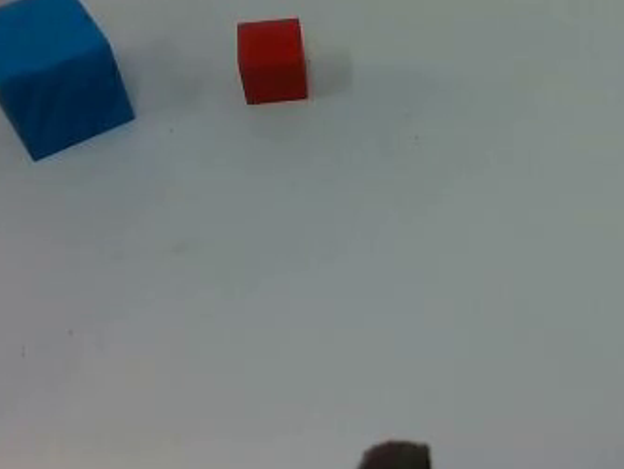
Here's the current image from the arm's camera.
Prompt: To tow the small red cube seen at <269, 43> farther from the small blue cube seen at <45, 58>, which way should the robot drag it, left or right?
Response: right

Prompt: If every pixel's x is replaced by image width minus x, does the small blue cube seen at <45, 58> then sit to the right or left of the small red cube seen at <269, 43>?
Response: right

